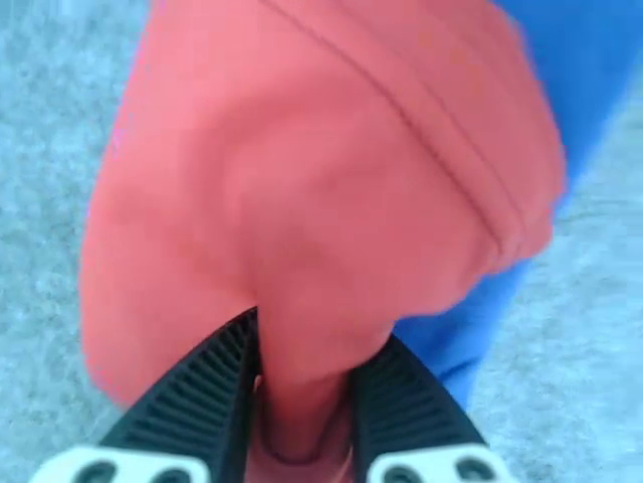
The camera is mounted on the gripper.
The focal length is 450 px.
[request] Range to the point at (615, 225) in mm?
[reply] 182
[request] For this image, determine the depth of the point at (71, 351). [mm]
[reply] 188
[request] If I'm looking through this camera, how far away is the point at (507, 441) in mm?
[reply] 218
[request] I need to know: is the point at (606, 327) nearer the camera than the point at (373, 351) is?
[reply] no
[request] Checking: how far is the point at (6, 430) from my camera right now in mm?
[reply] 200
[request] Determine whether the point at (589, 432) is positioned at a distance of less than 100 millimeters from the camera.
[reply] no
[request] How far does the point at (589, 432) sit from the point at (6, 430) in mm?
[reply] 269
